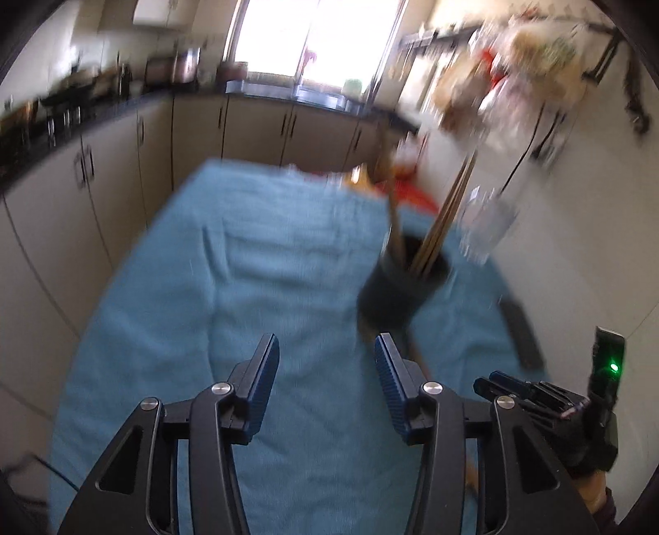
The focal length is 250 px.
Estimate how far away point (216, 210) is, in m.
0.371
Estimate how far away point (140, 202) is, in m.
1.056
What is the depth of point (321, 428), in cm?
20.0
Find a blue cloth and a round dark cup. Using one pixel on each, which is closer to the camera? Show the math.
Blue cloth: pixel (252, 251), depth: about 33.1 cm
Round dark cup: pixel (392, 296), depth: about 26.4 cm
Comparison: 26.4 < 33.1
Answer: round dark cup
